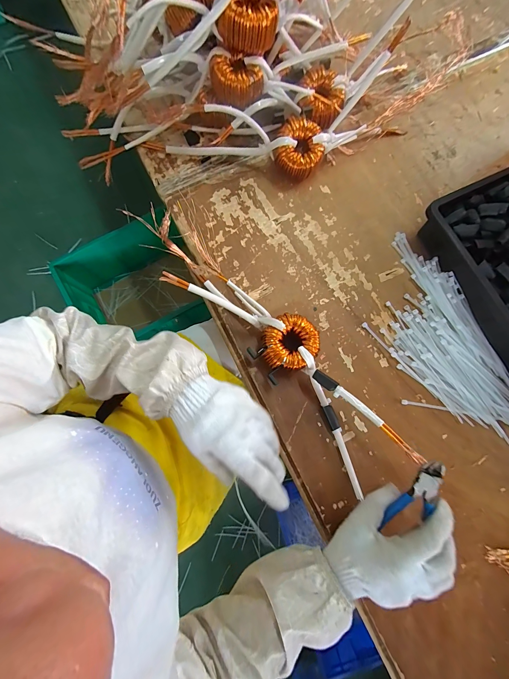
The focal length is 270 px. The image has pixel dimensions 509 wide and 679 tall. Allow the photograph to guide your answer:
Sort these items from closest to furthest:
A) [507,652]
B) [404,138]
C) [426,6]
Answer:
1. [507,652]
2. [404,138]
3. [426,6]

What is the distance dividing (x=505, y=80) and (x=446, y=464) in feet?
2.26

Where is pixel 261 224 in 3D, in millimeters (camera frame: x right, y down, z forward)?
(12, -190, 443)

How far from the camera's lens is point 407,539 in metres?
0.27

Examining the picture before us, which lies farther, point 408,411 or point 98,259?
point 98,259

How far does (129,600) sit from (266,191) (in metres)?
0.53

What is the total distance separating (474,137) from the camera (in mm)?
474

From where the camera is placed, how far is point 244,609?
0.33 metres

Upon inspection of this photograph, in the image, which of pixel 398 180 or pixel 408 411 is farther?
pixel 398 180

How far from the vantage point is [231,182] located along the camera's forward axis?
0.46 metres

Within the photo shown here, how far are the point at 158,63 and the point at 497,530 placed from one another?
0.76 meters

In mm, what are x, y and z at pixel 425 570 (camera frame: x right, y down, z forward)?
(169, 229, 266)

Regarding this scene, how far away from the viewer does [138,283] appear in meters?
1.19

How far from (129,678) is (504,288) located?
56.2 centimetres

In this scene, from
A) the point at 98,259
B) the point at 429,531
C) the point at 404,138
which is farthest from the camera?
the point at 98,259

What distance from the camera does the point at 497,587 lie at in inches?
13.33

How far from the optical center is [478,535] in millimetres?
356

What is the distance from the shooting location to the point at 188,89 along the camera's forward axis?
0.45 metres

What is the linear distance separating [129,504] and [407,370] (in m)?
0.39

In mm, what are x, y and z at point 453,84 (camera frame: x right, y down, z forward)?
(363, -465, 490)

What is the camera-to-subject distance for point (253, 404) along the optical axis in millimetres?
328

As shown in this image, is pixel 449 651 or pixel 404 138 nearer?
pixel 449 651

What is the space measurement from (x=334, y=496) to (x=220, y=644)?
20.4 cm
